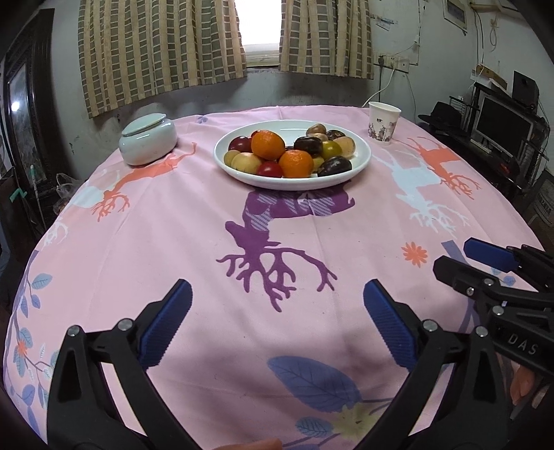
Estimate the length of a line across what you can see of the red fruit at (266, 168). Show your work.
Physical size ~ 2.9 cm
Opposite edges: (258, 168), (281, 170)
Size in pixels = sqrt((281 - 258)**2 + (170 - 168)**2) = 23 px
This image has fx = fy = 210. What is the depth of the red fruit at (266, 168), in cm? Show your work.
Distance from the camera = focal length * physical size / size in pixels = 210 * 2.9 / 23 = 26.5 cm
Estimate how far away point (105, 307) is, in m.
0.15
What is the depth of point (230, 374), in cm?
12.1
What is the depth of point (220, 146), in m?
0.33
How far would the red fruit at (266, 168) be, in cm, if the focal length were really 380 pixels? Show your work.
Distance from the camera = focal length * physical size / size in pixels = 380 * 2.9 / 23 = 47.9 cm
